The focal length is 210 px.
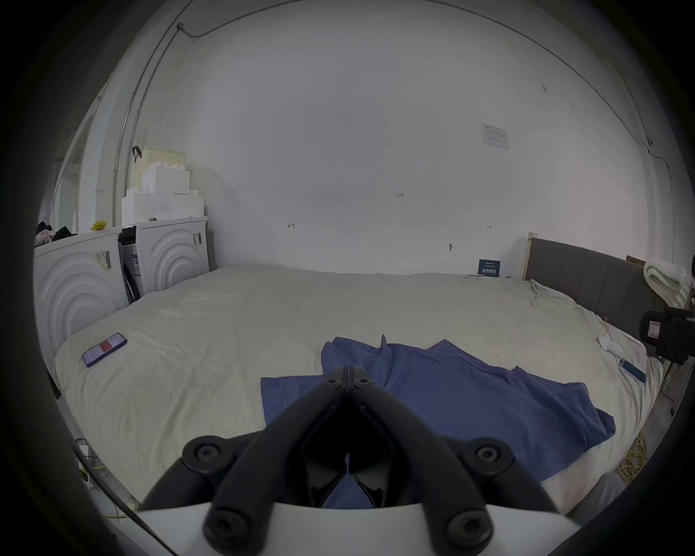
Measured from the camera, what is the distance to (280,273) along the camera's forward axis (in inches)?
42.06

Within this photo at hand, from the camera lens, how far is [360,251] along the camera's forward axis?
1204 millimetres

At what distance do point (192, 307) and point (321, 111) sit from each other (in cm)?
125.7

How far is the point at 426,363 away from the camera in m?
0.399

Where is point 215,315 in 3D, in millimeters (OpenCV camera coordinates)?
(-411, 114, 545)

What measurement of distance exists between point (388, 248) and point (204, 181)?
4.606ft

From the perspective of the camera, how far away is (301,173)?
110.9 centimetres

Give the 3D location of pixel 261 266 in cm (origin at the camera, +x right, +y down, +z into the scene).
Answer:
(-53.6, -7.3, 119.2)

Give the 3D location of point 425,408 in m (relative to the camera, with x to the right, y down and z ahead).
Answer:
(0.130, 0.218, 0.284)

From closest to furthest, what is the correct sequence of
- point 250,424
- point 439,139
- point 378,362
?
point 250,424 < point 378,362 < point 439,139

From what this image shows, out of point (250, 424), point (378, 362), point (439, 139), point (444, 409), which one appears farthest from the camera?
point (439, 139)

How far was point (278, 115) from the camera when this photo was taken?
1.000 meters

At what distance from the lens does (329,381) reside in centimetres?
9.2

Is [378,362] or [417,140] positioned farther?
[417,140]

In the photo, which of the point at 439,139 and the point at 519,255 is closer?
the point at 439,139

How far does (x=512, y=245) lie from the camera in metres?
1.088

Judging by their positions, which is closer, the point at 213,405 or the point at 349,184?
the point at 213,405

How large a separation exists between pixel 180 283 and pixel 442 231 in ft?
4.722

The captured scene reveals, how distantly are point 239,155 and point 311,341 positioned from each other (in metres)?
1.330

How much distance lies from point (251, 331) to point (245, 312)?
0.127 m

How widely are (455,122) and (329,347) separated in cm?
141.9

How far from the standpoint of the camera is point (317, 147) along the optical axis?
3.463ft

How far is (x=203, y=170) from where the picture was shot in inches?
44.70
